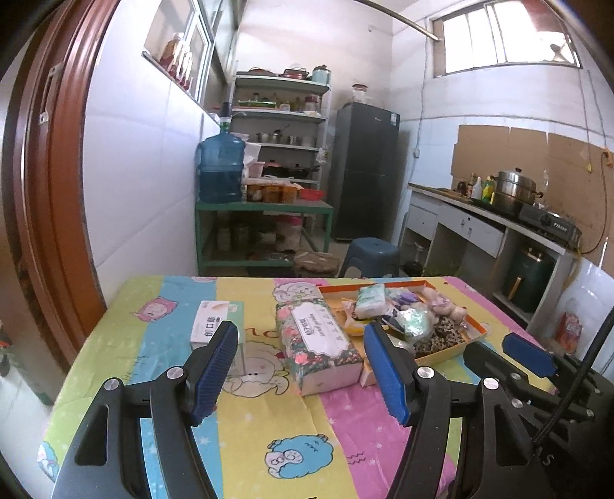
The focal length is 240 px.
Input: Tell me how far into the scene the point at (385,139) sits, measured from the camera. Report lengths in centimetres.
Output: 210.4 cm
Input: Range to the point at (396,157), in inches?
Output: 96.3 in
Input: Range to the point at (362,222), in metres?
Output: 2.508 m
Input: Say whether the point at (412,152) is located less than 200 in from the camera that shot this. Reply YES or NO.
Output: YES
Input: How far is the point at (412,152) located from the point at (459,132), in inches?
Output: 28.1 in
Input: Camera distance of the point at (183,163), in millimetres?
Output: 909 mm
